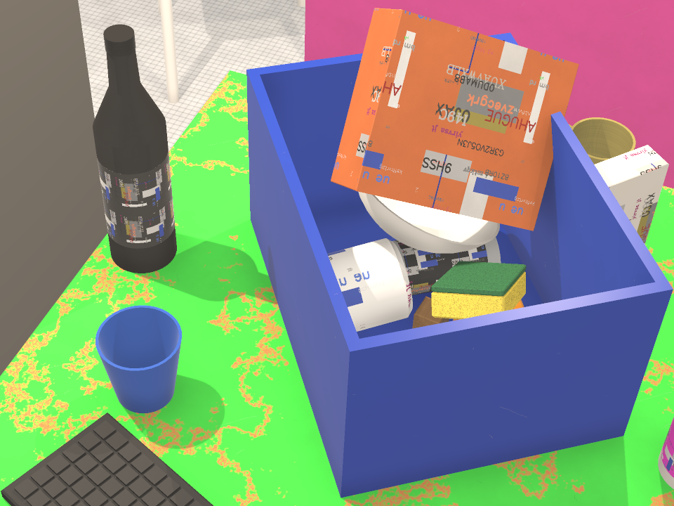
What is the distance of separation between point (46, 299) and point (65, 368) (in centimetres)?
59.3

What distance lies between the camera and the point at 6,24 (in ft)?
4.993

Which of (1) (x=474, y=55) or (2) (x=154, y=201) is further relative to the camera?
(2) (x=154, y=201)

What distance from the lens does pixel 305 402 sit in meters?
1.253

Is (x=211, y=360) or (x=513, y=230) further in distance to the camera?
(x=513, y=230)

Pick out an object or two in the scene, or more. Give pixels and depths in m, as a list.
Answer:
- sponge (478,289): 1.148 m
- box (452,119): 1.201 m

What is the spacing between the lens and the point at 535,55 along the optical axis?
1.225 metres

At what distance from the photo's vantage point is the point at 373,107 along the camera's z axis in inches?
46.03

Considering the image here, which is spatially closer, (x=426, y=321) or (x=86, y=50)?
(x=426, y=321)

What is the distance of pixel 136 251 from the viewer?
134.8cm

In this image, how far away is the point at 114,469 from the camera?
1168mm

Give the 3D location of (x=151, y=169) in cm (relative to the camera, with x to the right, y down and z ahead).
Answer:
(-19.5, -8.7, 127.2)

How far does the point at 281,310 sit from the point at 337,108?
231 mm

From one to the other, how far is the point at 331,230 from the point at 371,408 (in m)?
0.385

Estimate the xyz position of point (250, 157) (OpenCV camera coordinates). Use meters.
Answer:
(-0.097, -0.107, 1.361)

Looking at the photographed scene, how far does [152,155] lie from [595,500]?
566mm

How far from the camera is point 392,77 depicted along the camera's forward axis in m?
1.163

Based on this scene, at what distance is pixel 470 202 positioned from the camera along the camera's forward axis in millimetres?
1229
